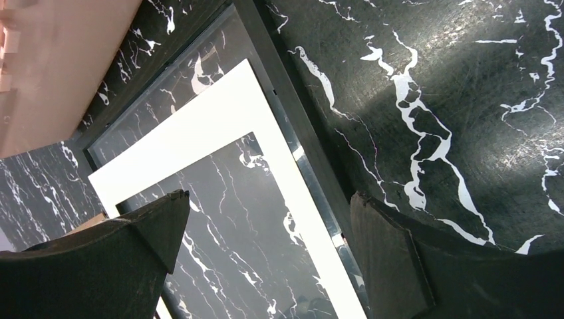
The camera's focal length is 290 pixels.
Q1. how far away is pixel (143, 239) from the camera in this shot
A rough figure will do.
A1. 4 in.

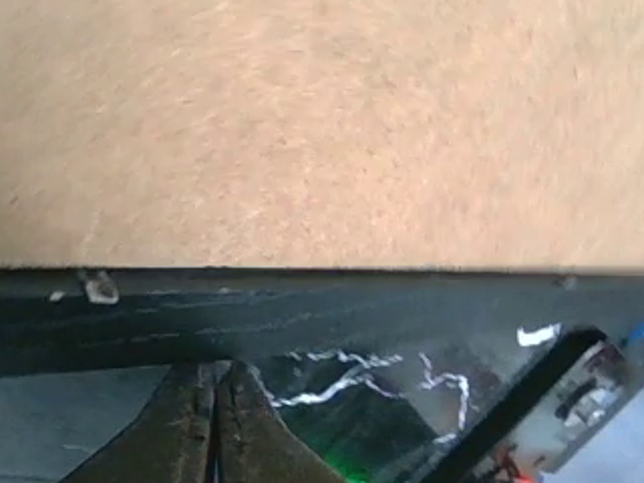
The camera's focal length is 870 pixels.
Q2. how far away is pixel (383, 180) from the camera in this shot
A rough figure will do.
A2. 6 in.

